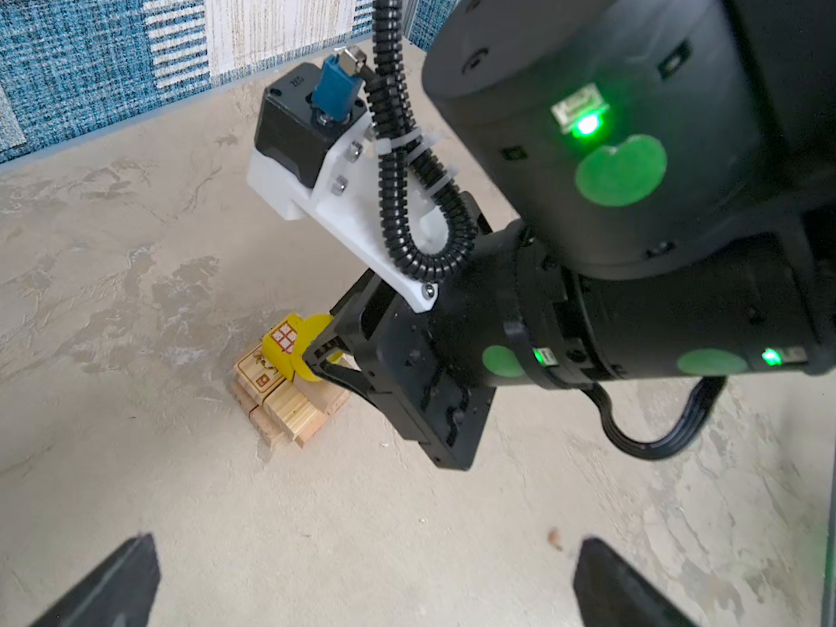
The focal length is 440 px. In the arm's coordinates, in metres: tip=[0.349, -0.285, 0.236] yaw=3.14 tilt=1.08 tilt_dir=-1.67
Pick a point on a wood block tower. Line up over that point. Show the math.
Wood block tower: at (287, 408)
Going straight down, the gripper lands at: (295, 566)
Error right in the picture ≈ -0.014 m
Error up in the picture ≈ 0.081 m
Picture right, in the arm's axes = (cos(yaw), sin(yaw)) = (cos(3.14), sin(3.14)) = (-1.000, 0.002)
Picture up, in the arm's axes = (-sin(yaw), cos(yaw)) = (-0.002, -1.000)
Move = error right × picture right + error up × picture up = -0.014 × (-1.000, 0.002) + 0.081 × (-0.002, -1.000) = (0.014, -0.081) m
New position = tip + move = (0.349, -0.285) + (0.014, -0.081) = (0.363, -0.366) m
Length of the move = √(0.014² + (-0.081)²) = 0.082 m
Lined up already (within 0.02 m)? 0.082 ≥ 0.02, so no
